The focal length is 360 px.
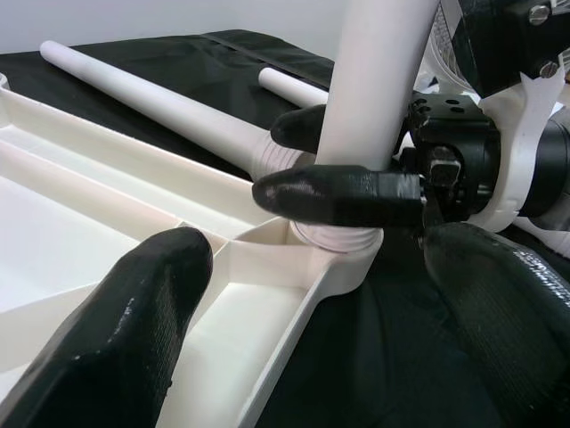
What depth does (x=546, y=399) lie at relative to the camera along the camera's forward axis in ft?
0.198

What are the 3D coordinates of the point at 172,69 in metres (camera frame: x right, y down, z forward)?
(-0.158, -0.191, 0.488)

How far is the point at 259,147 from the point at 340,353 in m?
0.146

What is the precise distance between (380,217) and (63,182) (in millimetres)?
206

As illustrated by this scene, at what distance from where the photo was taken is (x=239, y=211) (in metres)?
0.234

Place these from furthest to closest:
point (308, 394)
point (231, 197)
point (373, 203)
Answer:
point (231, 197) → point (308, 394) → point (373, 203)

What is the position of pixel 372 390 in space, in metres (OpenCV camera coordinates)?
(0.040, 0.086, 0.176)

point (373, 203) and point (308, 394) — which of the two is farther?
point (308, 394)

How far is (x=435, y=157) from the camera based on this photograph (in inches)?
5.58

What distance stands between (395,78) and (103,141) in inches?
8.39

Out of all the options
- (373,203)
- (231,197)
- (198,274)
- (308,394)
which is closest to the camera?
(198,274)

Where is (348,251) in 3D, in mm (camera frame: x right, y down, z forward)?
(29, 19, 184)

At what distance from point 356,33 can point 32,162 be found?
0.226 metres

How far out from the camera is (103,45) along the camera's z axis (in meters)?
0.525

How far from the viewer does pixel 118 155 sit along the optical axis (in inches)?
10.14

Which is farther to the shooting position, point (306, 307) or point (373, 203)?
point (306, 307)

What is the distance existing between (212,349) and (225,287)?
0.036 metres

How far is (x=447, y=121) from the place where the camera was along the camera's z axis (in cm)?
14.4

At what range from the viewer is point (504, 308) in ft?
0.228

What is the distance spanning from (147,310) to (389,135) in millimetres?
115

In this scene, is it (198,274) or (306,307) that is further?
(306,307)

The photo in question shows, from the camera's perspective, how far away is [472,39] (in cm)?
12.0

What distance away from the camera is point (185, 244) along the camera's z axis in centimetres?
8.5
